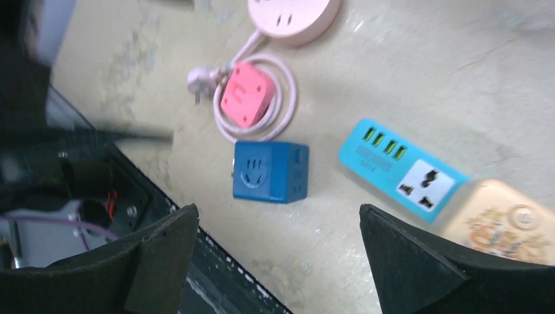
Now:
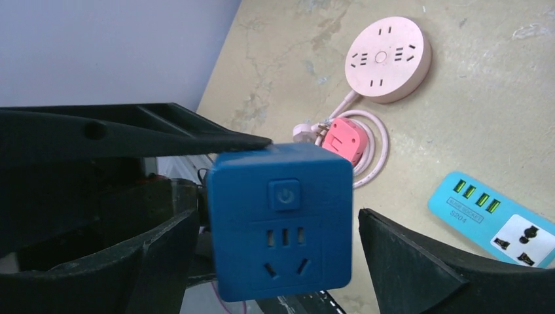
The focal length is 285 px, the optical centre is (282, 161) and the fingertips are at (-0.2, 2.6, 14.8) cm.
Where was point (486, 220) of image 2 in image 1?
[393, 168]
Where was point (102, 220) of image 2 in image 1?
out of view
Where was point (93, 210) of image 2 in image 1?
out of view
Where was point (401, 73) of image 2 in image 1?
[312, 7]
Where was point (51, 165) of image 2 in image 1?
out of view
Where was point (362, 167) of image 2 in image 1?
[269, 120]
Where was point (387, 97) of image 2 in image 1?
[297, 38]
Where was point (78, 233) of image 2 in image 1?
out of view
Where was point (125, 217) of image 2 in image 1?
out of view
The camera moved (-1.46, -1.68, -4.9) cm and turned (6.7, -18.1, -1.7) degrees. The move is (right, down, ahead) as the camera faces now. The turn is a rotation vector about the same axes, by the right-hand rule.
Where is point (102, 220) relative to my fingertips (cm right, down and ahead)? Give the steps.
Same point in image 1: out of view, so can't triangulate
Depth by eye ~ 15.3 cm
Right of the camera = (x - centre x) * depth / focal length = (102 - 282) * 15.3 / 285 = -9.7 cm
Down from the camera = (y - centre y) * depth / focal length = (220 - 161) * 15.3 / 285 = 3.2 cm
From the fingertips = (right, down, depth) - fingertips = (-9.7, 3.2, 15.3) - (-0.2, 2.6, 14.8) = (-9.5, 0.6, 0.5) cm
Between the fingers? no
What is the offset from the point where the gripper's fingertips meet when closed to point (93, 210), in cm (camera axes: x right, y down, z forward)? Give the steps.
Same point in image 1: out of view, so can't triangulate
Depth by eye ~ 14.8 cm
Right of the camera ~ -10.0 cm
Down from the camera ~ 2.6 cm
From the fingertips = (right, down, depth) - fingertips = (-10.0, 2.6, 14.8) - (-0.2, 2.6, 14.8) = (-9.8, 0.0, 0.0) cm
Between the fingers? no
